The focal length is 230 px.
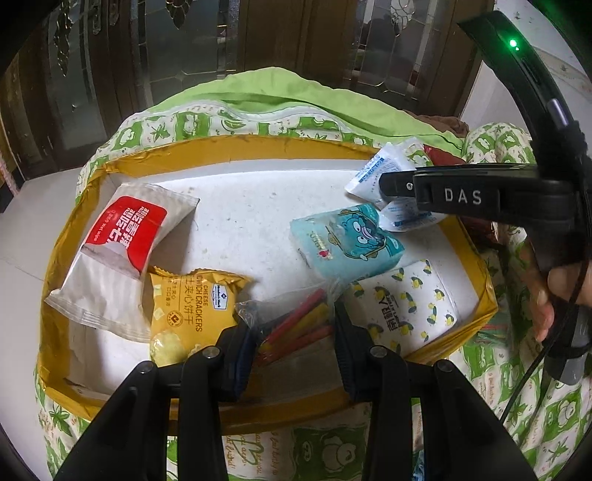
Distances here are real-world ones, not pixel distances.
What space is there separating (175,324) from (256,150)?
0.15 meters

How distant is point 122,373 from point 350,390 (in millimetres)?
130

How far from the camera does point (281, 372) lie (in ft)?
0.37

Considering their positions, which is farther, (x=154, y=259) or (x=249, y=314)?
(x=154, y=259)

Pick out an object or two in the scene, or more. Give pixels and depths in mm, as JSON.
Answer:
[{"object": "teal cartoon tissue pack", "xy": [343, 241], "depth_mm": 149}, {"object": "white foam tray", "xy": [221, 146], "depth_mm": 172}, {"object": "yellow cracker packet", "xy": [192, 307], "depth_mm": 102}, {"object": "lemon-print tissue pack", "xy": [407, 303], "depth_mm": 125}, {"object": "red-label wet wipe pack", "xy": [122, 236], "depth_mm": 103}]

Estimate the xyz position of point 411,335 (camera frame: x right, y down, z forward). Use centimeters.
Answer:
(6.8, 5.1, 11.4)

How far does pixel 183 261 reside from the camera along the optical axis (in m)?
0.15

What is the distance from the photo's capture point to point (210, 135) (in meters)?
0.21

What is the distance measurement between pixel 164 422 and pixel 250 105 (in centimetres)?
28.8

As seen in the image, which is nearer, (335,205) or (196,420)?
(196,420)

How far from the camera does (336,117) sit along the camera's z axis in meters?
0.24

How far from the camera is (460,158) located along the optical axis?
0.26m

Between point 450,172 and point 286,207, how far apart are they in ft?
0.43

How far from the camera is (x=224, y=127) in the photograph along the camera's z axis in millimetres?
206

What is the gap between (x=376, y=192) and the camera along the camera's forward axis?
0.18 metres

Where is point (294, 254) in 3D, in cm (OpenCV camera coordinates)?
(-0.1, 0.4, 16.1)

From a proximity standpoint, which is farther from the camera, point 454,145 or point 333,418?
point 454,145

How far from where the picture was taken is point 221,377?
68 mm
